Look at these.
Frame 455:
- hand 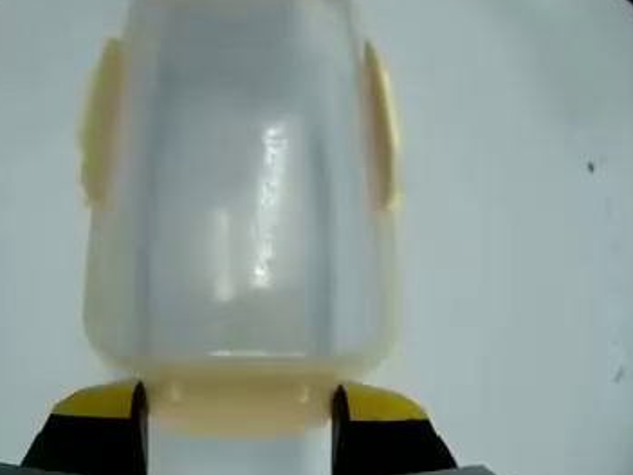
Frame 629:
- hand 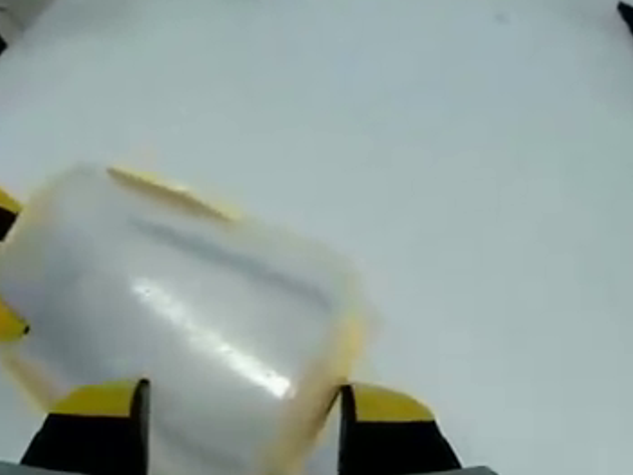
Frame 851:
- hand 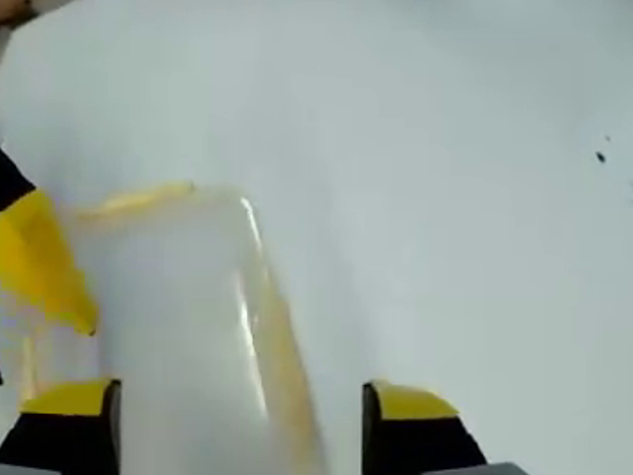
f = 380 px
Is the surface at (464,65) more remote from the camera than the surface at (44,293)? Yes
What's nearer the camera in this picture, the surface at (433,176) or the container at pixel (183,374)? The container at pixel (183,374)
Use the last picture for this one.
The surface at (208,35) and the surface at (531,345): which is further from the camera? The surface at (208,35)
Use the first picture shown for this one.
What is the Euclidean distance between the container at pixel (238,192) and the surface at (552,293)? Approximately 25.4 cm
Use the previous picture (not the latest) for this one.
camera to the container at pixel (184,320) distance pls Approximately 19.5 cm
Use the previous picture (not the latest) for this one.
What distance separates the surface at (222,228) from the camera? Approximately 22.5 cm
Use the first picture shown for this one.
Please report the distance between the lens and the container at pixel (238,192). Approximately 18.0 cm
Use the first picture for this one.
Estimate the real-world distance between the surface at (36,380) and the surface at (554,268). Approximately 37.0 cm
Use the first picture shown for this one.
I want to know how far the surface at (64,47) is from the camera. Approximately 20.7 cm
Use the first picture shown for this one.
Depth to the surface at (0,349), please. Approximately 16.0 cm
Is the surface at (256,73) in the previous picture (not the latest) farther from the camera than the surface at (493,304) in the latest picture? Yes
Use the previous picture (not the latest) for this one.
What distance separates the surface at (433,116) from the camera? Approximately 25.3 cm
